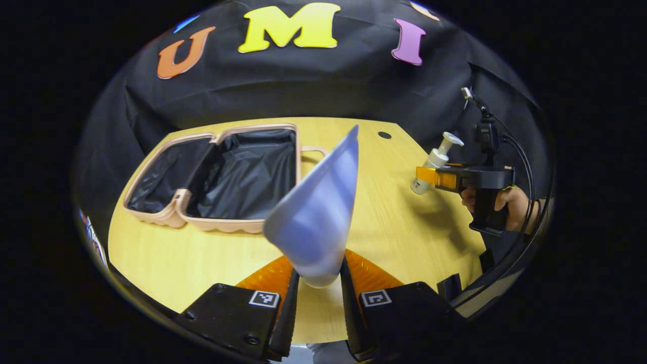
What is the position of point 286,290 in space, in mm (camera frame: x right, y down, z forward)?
(-23, 75, 76)

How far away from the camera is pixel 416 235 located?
0.284 metres

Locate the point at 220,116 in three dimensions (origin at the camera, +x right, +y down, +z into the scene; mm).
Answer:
(-406, -303, 488)

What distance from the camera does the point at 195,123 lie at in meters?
0.477

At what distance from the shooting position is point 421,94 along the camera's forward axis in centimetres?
48.3

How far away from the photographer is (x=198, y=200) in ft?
0.836

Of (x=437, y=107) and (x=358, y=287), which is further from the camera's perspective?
(x=437, y=107)

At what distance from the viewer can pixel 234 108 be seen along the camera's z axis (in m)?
0.477

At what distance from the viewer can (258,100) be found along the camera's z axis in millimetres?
469

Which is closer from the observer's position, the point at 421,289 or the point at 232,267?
the point at 421,289

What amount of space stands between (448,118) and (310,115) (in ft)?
2.161

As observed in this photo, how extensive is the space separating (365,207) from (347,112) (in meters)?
0.434

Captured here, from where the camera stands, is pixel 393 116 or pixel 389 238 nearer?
pixel 389 238

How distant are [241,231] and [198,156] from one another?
0.721 ft

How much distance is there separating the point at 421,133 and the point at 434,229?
23.17 inches

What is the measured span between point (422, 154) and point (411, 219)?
0.314 metres

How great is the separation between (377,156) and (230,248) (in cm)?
44.3

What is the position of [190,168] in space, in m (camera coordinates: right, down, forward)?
(-0.286, -0.038, 0.258)

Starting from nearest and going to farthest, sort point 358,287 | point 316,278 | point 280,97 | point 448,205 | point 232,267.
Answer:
point 358,287 < point 316,278 < point 232,267 < point 448,205 < point 280,97

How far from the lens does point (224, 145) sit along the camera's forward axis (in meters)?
0.351

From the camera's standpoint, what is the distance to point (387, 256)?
253mm

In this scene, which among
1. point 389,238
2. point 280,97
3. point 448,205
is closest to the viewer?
point 389,238

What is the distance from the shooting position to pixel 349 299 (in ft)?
0.218
